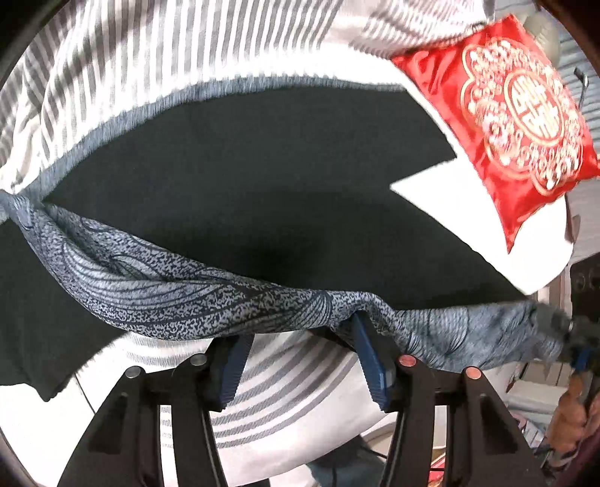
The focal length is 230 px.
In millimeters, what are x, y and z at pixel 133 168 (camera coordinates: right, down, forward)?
(-121, -63, 127)

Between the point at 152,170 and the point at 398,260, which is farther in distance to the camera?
the point at 398,260

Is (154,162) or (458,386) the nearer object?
(458,386)

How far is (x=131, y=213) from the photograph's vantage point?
126 mm

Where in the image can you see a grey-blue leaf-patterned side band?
(210, 300)

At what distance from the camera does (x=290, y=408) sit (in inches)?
6.02

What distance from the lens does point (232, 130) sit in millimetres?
153

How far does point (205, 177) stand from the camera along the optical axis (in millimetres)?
144

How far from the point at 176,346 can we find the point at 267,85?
22.6 centimetres

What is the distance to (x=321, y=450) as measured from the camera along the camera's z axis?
157mm

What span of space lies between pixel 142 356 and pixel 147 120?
0.182m

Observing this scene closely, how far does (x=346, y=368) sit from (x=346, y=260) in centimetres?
9.0

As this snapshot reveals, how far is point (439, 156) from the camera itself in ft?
0.793

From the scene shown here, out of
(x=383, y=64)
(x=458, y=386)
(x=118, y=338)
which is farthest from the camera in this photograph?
(x=383, y=64)

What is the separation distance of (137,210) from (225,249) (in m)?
0.070

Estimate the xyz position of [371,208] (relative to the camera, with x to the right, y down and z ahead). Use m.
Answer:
(0.058, -0.037, 0.180)

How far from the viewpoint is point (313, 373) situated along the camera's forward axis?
163 millimetres

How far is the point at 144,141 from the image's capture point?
0.427 feet
